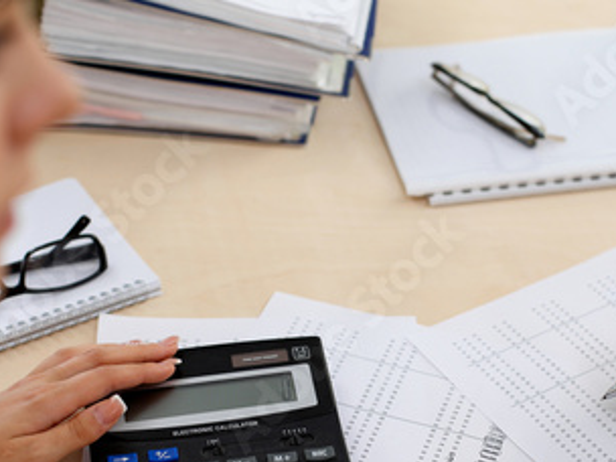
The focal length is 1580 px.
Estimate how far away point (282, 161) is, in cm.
108.0
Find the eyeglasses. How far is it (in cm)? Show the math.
Position in the image: (491, 106)
Opposite edges: (432, 65), (564, 138)
Size in the image = sqrt((564 - 432)^2 + (138 - 65)^2) = 151 px
Actual size ≈ 10.7 cm
Depth = focal length * actual size / size in the image = 1580 * 10.7 / 151 = 112.0 cm
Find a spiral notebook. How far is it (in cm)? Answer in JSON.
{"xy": [578, 102], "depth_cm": 113.2}
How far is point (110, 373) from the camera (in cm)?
88.6
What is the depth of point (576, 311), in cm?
99.6
